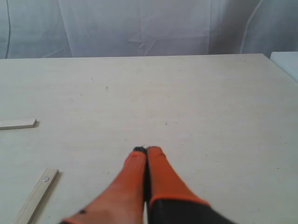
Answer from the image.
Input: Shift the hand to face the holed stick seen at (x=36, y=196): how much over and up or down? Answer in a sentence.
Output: Depth aside, aligning with the holed stick seen at (x=36, y=196) needs a move of 14.2 cm to the left and 14.5 cm down.
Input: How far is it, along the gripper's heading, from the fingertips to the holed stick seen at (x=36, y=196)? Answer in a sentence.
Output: The approach depth from the fingertips to the holed stick seen at (x=36, y=196) is about 13.7 cm.
